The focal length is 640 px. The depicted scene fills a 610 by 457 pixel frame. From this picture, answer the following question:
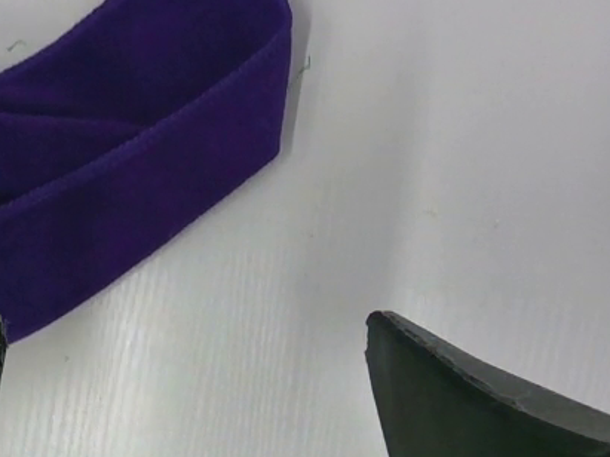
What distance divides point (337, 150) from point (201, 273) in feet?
0.27

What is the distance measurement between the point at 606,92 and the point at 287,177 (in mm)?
133

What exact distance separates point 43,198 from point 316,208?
119mm

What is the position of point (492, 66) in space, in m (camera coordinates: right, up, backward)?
(0.076, 0.068, -0.289)

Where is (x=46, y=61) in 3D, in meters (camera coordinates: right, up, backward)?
(-0.118, 0.077, -0.281)

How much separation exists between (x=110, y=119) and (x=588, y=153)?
0.20 meters

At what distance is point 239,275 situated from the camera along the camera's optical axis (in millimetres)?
288

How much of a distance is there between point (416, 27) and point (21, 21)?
0.593 feet

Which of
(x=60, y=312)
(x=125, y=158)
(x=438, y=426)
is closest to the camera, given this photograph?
(x=438, y=426)

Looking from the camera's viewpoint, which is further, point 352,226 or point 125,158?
point 352,226

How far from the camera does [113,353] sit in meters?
0.29

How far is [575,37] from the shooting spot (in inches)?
11.38

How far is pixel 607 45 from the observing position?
0.29 metres

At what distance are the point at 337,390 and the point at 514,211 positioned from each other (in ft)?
0.35

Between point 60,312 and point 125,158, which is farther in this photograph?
point 60,312

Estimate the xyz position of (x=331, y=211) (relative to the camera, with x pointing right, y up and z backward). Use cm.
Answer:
(1.0, 0.7, -28.8)

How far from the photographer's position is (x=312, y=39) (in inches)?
11.40

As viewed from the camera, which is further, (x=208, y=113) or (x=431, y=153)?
(x=431, y=153)

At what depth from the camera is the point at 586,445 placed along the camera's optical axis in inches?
3.08

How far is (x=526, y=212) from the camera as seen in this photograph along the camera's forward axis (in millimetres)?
288

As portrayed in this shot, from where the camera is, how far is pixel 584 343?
28.7cm

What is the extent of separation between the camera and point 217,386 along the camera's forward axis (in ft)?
0.94

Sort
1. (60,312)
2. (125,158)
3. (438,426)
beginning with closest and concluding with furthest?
(438,426)
(125,158)
(60,312)
